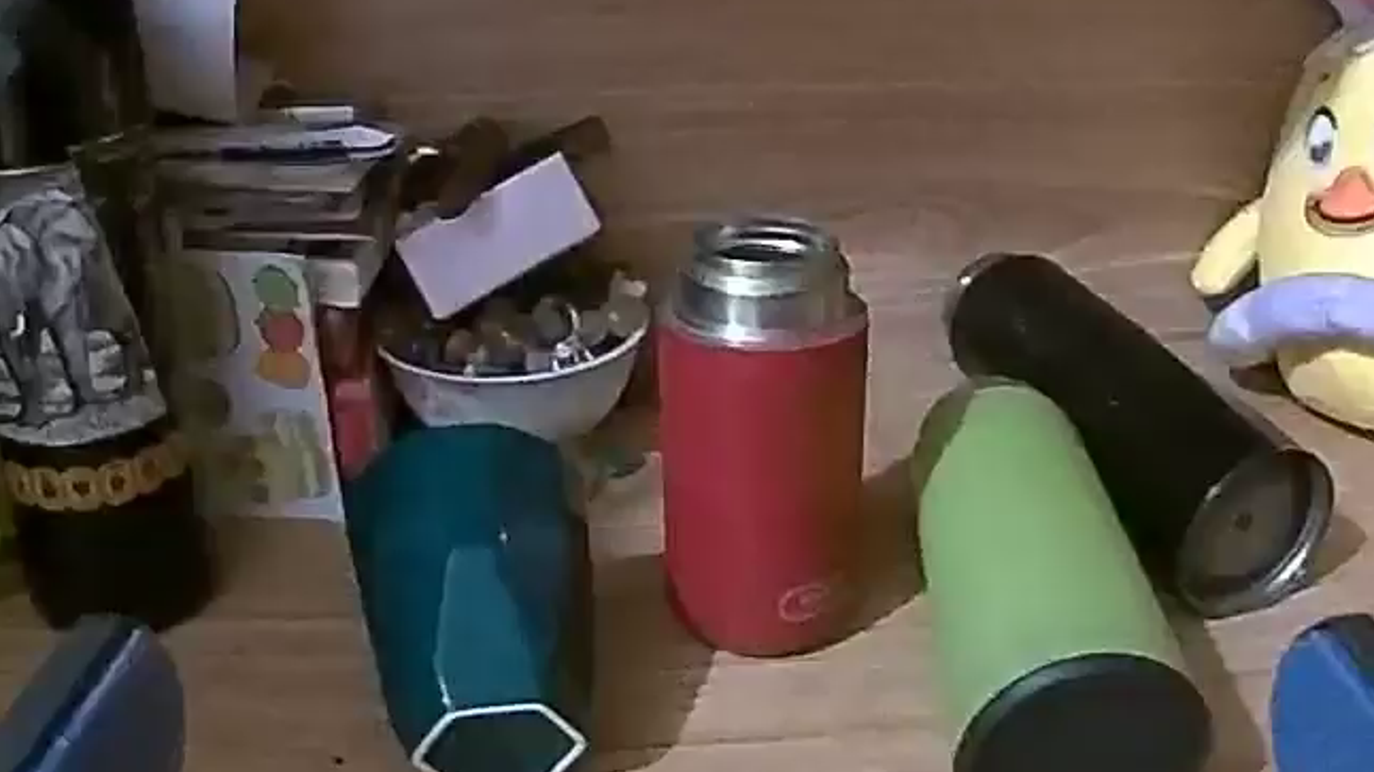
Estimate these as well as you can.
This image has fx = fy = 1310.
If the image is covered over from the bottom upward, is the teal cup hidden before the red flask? yes
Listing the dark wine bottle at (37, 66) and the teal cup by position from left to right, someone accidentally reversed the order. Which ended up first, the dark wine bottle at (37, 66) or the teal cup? the teal cup
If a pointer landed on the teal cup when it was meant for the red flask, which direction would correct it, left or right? right
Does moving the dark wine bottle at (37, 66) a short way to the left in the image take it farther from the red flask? yes
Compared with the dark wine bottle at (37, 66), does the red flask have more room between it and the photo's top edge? yes
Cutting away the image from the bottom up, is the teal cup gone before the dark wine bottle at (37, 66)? yes
